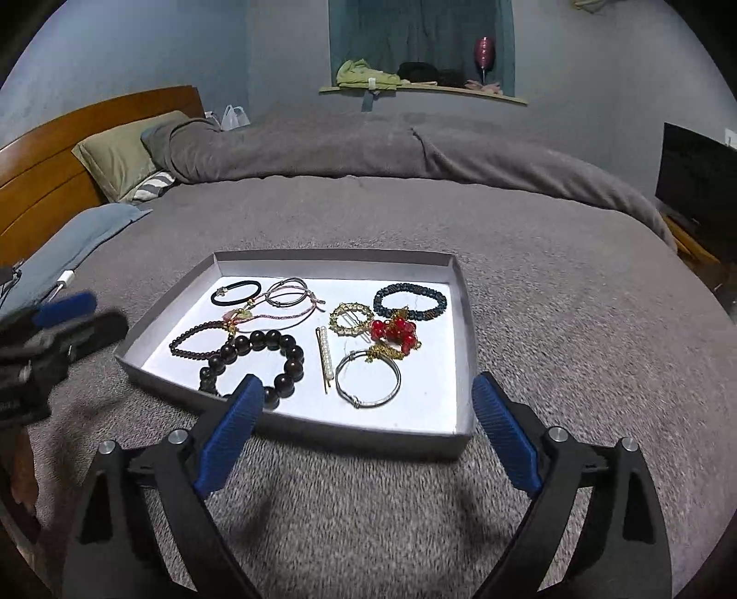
Q: Between the bed at [553, 323] and the pearl hair pin at [325, 357], how far is it?
a. 450 mm
b. 47 mm
c. 212 mm
d. 99 mm
A: c
Q: how far away is the shallow grey tray at [465, 323] from the camera in this shot
a. 757 mm
b. 491 mm
c. 318 mm
d. 206 mm
A: d
Q: is the surface at [342, 361] further away than 400 mm from cam
a. Yes
b. No
A: b
Q: If I drew a straight line from the shallow grey tray at [465, 323] to the surface at [342, 361], how long would it be?
a. 97 mm
b. 166 mm
A: a
Q: How far does the camera sit from the pearl hair pin at [325, 357]?
a. 215 mm
b. 122 mm
c. 70 mm
d. 377 mm
A: a
Q: Distance of the bed at [553, 323] from the lens?
a. 228 mm
b. 398 mm
c. 697 mm
d. 1221 mm
A: a
